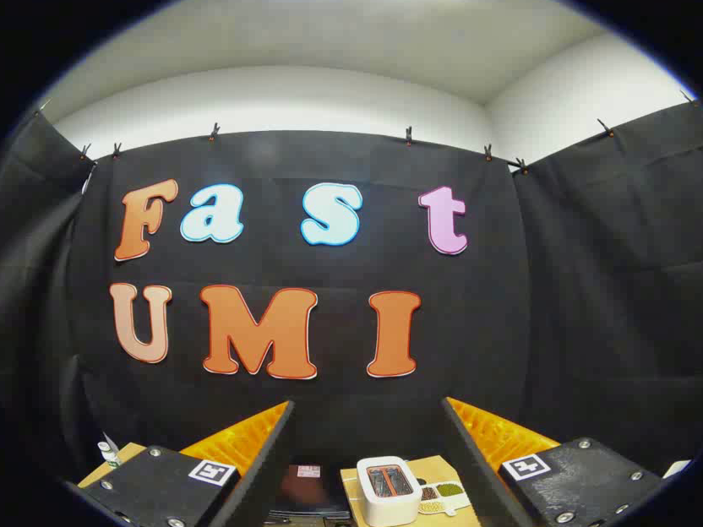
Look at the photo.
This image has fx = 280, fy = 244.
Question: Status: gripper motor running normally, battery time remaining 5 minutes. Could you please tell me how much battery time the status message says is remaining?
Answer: The status message says 5 minutes of battery time remain.

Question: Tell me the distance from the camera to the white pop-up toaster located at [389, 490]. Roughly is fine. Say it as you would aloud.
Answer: Thirty-seven centimetres

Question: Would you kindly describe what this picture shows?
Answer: A wide-angle view shows an open gripper with two orange-yellow fingers in front of a black curtain bearing colourful letters that spell "Fast UMI", with a white appliance and a few other items below.

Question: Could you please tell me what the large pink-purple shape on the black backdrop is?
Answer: It is a cut-out of the lowercase letter "t".

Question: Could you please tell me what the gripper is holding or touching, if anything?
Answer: The gripper does not appear to be holding anything, as its jaws are open and empty.

